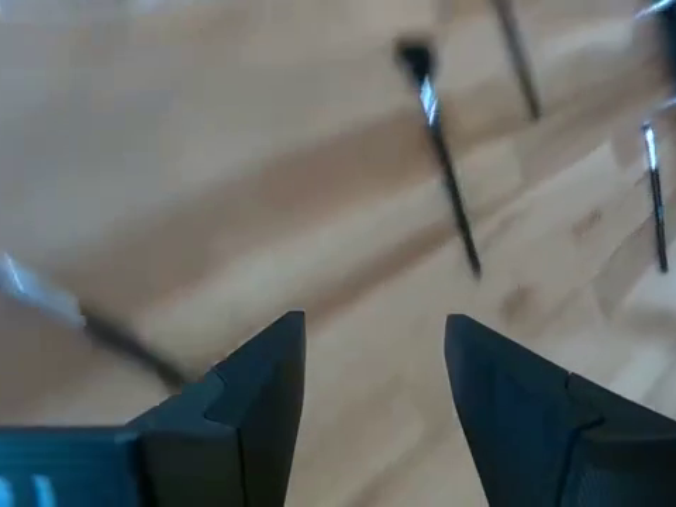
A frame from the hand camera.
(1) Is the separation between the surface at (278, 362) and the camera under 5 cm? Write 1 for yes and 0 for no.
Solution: 0
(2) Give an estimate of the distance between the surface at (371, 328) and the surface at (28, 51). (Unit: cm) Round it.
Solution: It comes to 20 cm.
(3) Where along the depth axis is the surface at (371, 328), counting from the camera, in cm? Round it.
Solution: It's roughly 25 cm from the lens.
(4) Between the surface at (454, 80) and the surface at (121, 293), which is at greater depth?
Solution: Farther: the surface at (454, 80)
